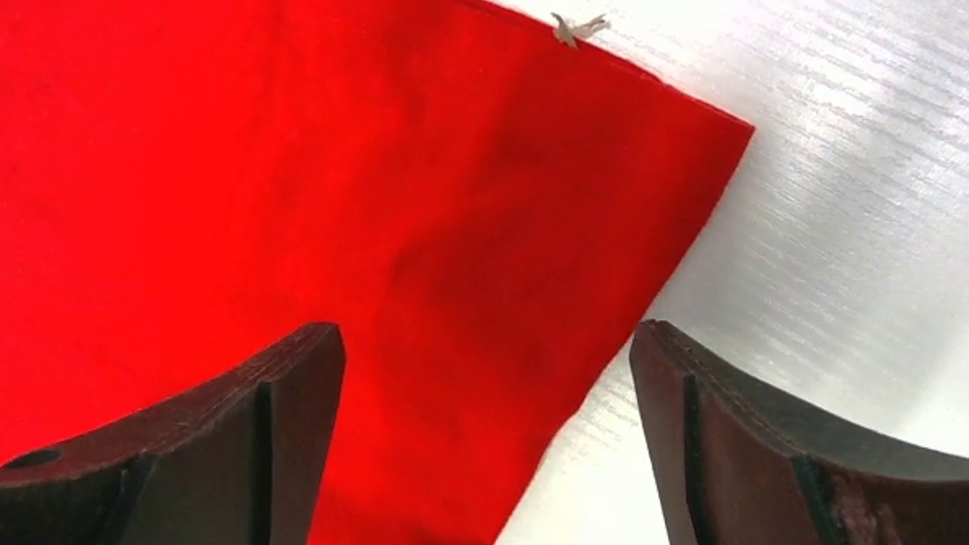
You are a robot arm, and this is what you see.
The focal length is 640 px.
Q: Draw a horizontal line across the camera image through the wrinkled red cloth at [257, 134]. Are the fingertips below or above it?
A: below
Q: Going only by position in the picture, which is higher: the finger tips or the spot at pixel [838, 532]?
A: the finger tips
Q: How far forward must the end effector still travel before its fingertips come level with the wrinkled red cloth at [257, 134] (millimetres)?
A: 55 millimetres
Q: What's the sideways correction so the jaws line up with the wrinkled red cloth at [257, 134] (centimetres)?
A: 6.3 centimetres to the left
